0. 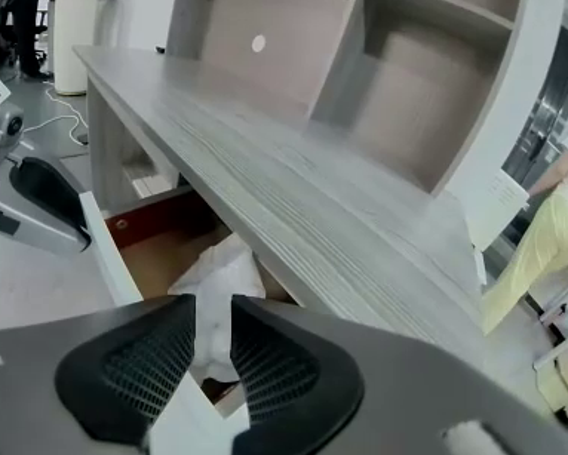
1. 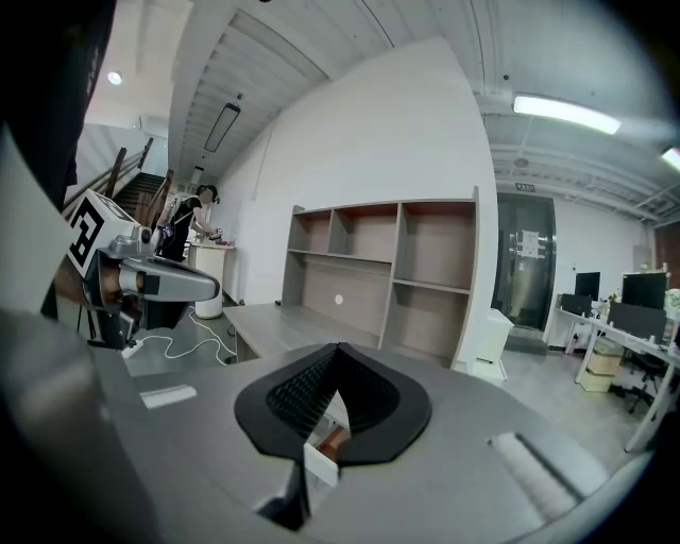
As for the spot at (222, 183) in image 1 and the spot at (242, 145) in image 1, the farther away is the spot at (222, 183) in image 1.
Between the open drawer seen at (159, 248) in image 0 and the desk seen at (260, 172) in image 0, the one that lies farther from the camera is the open drawer.
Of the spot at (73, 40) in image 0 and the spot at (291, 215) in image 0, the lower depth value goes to the spot at (291, 215) in image 0.
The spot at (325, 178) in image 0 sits 212 mm from the camera.
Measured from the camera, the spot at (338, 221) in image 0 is 164 mm away.
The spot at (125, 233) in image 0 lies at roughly 192 mm from the camera.
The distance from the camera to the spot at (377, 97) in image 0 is 435 mm.
